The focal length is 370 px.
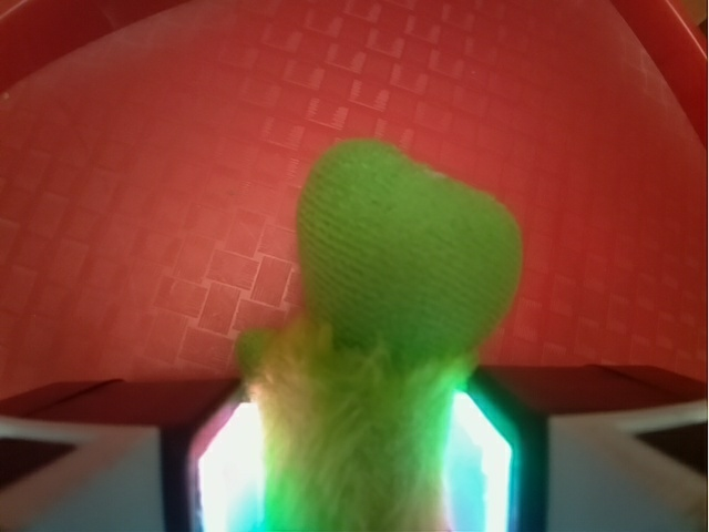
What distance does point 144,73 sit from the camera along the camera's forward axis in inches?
3.34

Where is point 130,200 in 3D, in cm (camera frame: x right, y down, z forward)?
(-4.7, -1.6, 8.1)

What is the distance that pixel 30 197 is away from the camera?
7.7 cm

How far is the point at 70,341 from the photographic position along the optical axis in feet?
0.246

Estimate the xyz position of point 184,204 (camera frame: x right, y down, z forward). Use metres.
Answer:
(-0.035, -0.015, 0.083)

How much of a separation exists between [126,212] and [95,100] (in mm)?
29

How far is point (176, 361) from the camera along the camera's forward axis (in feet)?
0.257

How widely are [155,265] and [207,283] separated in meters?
0.012

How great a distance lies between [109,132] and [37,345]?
0.050 meters

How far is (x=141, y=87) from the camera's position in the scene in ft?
0.277

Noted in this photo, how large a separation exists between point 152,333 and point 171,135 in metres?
0.046

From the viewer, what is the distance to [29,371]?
0.073 metres

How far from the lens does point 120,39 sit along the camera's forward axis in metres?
0.085

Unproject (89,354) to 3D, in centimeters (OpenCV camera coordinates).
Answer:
(-5.3, 1.8, 7.6)

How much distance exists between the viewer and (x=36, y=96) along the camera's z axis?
80 mm

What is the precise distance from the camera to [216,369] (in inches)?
3.13

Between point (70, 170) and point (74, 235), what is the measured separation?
0.61 inches
